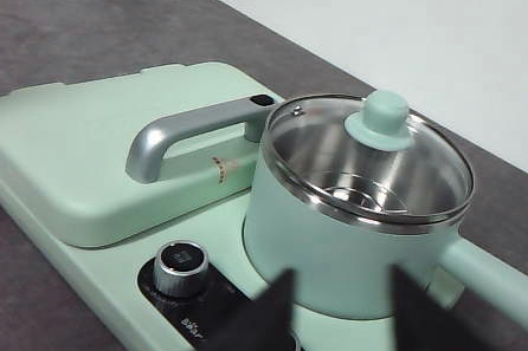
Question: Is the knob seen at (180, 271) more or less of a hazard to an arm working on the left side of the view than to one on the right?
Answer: More.

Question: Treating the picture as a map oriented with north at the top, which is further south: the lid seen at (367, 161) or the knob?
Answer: The knob.

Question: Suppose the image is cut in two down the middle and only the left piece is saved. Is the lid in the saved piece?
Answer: No.

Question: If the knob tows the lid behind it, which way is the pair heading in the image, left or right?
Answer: Left.

